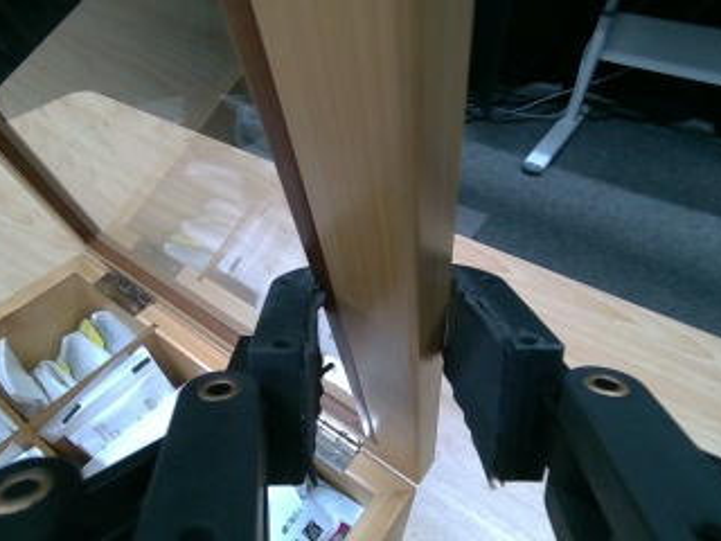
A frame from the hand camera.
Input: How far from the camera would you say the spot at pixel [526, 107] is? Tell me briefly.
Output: Looks like 188 cm.
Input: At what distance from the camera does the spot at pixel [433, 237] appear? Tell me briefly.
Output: 7 cm or so.
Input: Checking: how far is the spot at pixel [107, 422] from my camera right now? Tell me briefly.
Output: It's 23 cm away.
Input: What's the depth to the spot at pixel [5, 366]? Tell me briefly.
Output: That's 24 cm.
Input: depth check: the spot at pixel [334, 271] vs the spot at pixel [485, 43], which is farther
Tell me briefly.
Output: The spot at pixel [485, 43] is the more distant one.
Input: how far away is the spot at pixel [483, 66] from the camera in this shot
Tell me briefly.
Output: 158 cm or so.
